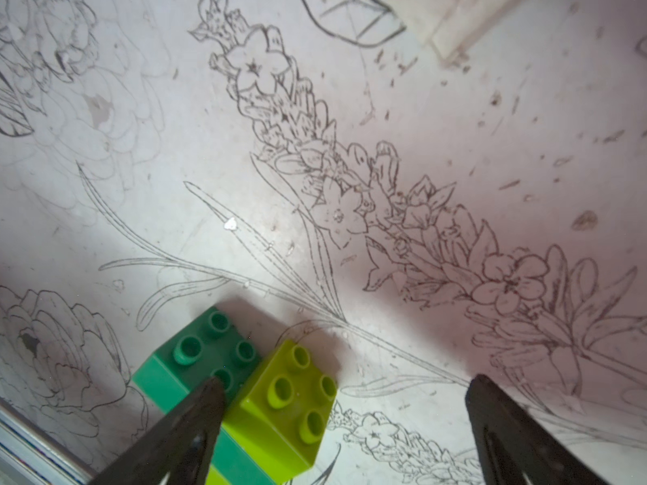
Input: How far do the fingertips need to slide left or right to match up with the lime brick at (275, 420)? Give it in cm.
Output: Best guess: 2.4 cm left.
